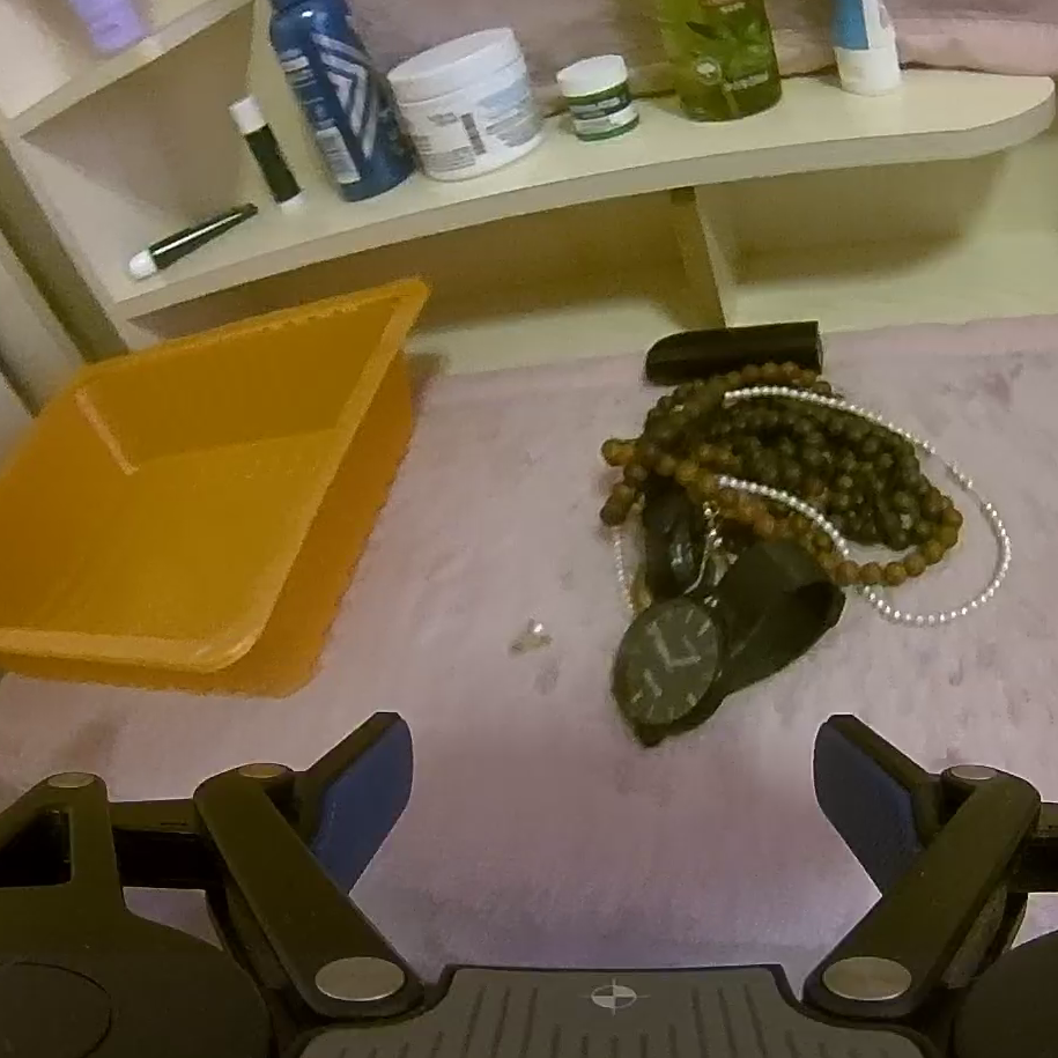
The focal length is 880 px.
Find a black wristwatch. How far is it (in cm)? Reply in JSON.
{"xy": [694, 649], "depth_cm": 28.8}
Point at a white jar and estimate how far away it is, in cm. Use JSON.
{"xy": [463, 95], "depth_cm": 38.8}
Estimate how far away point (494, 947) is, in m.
0.251
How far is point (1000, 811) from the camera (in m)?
0.079
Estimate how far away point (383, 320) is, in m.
0.432
